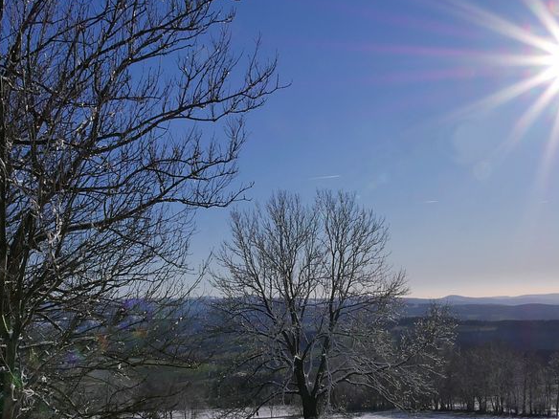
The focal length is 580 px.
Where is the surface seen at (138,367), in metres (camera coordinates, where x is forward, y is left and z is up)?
(7.76, 1.93, -2.17)

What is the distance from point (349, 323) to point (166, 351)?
51.6 feet

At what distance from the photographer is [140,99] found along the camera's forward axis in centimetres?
695

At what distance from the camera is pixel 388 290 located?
22554 millimetres

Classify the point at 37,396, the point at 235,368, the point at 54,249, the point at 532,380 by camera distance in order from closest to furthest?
the point at 54,249 → the point at 37,396 → the point at 235,368 → the point at 532,380

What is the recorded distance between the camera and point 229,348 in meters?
22.0

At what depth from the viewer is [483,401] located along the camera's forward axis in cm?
6597

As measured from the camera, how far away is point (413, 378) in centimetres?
2116

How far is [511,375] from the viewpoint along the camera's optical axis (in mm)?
69534

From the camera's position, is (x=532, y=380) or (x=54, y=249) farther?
(x=532, y=380)

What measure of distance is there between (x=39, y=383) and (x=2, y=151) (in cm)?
243

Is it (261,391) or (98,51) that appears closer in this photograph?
(98,51)

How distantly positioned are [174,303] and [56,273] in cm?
237

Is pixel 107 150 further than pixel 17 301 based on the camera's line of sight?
Yes

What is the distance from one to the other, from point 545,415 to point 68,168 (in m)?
62.2

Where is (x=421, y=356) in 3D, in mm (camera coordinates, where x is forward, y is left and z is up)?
(22117, -5500, -5706)

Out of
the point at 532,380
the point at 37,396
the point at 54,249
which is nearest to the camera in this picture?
the point at 54,249

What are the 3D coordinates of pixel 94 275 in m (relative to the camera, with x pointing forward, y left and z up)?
(6.72, 2.17, -0.77)

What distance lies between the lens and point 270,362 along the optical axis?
71.6 ft

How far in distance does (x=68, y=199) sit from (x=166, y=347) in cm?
270

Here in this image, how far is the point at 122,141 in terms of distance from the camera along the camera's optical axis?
6.46m

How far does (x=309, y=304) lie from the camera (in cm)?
2278

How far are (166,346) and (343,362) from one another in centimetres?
1562
